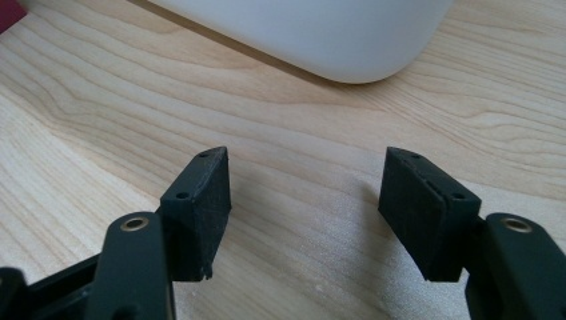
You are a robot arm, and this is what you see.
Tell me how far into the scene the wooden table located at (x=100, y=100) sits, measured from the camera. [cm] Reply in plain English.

Looking through the camera, the wooden table located at (x=100, y=100) is about 13.1 centimeters away.

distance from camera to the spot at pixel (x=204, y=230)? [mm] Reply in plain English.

From the lens, the spot at pixel (x=204, y=230) is about 67 millimeters away.

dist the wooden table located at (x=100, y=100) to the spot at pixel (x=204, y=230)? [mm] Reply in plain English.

Taking depth into account, the wooden table located at (x=100, y=100) and the spot at pixel (x=204, y=230) are 101 millimeters apart.

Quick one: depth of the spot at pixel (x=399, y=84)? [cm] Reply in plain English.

The distance between the lens and the spot at pixel (x=399, y=84) is 13.6 centimeters.

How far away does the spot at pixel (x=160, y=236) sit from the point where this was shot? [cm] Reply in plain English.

Relative to the camera, the spot at pixel (x=160, y=236) sits at a depth of 5.5 centimeters.

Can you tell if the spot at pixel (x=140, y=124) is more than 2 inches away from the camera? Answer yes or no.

yes

